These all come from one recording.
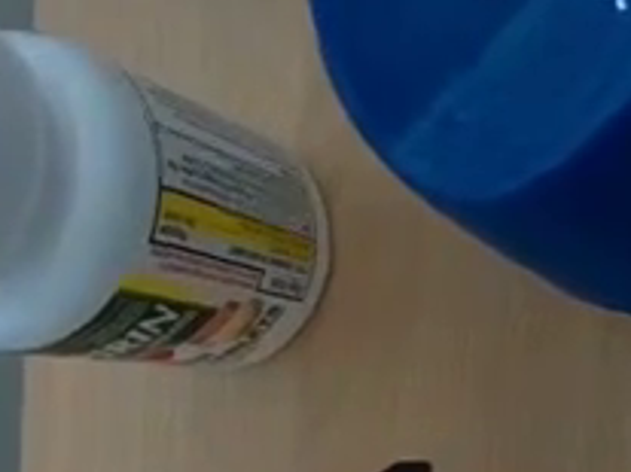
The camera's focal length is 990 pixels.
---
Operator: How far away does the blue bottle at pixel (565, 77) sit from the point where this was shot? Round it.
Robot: 10 centimetres from the camera.
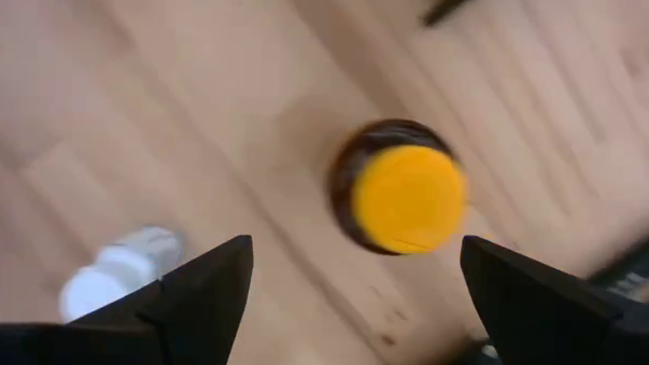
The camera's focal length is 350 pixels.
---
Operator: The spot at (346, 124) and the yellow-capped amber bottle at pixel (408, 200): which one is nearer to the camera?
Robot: The yellow-capped amber bottle at pixel (408, 200).
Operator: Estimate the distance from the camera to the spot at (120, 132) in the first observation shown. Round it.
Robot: Roughly 16 centimetres from the viewpoint.
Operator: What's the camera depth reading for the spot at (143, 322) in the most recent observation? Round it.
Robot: Roughly 6 centimetres.
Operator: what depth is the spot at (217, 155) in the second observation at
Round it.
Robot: The depth is 28 centimetres.
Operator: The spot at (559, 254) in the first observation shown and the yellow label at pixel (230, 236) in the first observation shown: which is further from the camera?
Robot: Farther: the yellow label at pixel (230, 236) in the first observation shown
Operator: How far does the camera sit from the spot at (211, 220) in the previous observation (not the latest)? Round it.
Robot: Looks like 18 centimetres.
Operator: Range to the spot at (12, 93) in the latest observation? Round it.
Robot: Depth: 26 centimetres.
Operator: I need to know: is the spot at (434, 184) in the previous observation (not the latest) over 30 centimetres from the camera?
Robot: No.
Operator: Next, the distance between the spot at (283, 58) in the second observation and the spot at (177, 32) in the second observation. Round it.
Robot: They're about 8 centimetres apart.
